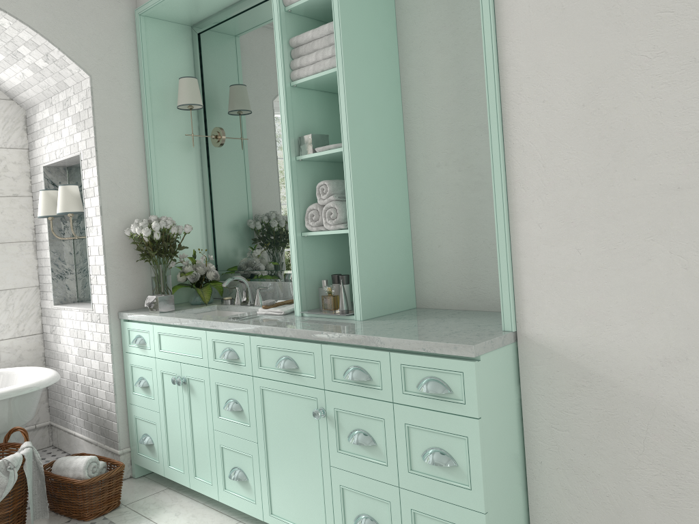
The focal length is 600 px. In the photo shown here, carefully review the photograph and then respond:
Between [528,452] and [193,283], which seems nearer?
[528,452]

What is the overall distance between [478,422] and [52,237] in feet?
12.5

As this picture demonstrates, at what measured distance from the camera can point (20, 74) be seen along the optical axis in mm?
4406

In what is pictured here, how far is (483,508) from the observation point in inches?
87.3

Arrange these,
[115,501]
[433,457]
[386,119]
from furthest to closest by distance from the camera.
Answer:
[115,501] > [386,119] > [433,457]

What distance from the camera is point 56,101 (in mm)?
4454

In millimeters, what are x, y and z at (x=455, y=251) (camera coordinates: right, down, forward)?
(543, 76, 3093)

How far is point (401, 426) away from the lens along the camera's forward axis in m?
2.46

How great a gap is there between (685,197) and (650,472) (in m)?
0.96

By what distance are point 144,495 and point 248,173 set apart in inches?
86.7

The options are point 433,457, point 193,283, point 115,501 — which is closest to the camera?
point 433,457

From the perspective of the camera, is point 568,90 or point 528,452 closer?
point 568,90

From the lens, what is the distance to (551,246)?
90.4 inches

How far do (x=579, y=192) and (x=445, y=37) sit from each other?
4.09ft

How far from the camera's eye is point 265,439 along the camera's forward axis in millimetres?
3097

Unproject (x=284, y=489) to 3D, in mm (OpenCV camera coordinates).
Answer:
(-322, 1264, 3019)

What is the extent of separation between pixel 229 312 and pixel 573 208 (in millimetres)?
2542

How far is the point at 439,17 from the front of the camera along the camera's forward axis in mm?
3077

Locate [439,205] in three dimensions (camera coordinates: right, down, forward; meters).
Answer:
(0.47, -0.16, 3.14)

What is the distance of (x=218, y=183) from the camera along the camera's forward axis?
14.7 ft

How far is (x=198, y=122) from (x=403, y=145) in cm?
199

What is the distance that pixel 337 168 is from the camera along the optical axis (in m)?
3.53

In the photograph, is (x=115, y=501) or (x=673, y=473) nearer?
(x=673, y=473)
